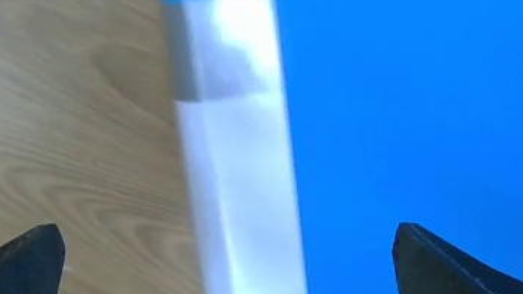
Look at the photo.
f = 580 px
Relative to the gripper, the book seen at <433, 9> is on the right.
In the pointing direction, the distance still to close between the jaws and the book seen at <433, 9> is 13.1 cm.
